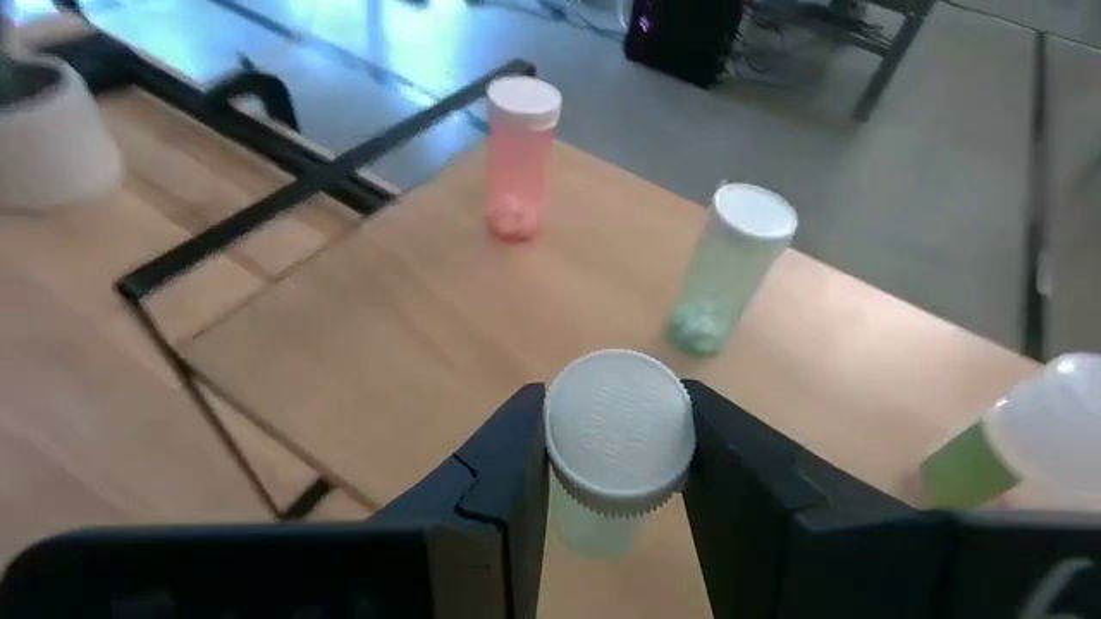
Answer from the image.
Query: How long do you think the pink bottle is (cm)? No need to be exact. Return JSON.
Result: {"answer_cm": 7}
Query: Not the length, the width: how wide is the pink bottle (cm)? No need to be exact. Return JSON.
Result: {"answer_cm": 2}
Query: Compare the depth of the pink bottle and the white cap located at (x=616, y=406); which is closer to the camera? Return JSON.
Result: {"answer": "white cap"}
